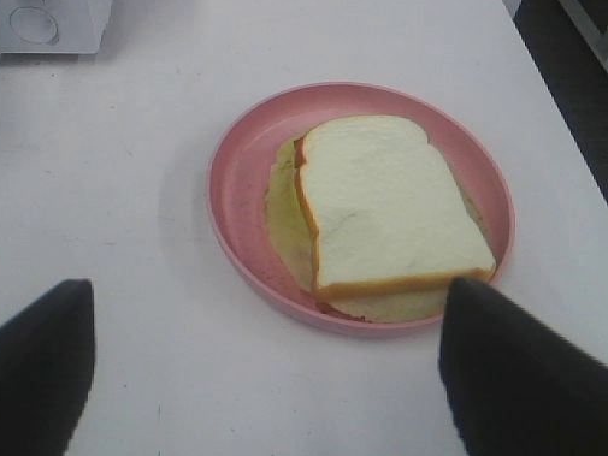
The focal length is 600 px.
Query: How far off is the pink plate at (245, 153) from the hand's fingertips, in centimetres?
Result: 33.4 centimetres
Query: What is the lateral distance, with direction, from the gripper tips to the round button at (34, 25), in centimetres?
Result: left 18.0 centimetres
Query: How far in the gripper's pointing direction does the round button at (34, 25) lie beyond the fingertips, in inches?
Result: 15.4 inches
